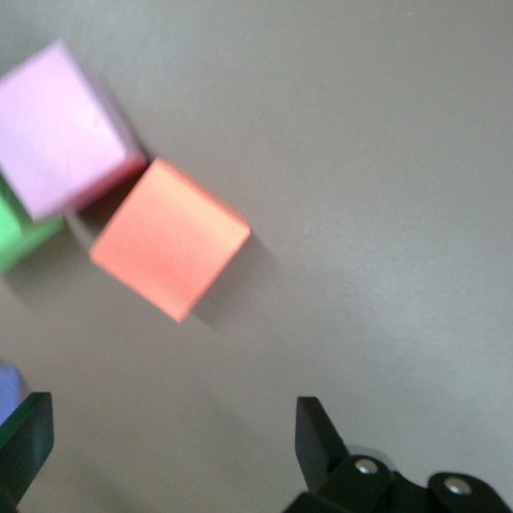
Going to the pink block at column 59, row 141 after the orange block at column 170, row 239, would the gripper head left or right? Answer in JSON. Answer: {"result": "left"}
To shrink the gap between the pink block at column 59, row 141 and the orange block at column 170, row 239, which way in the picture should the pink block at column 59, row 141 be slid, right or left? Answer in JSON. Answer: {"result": "right"}
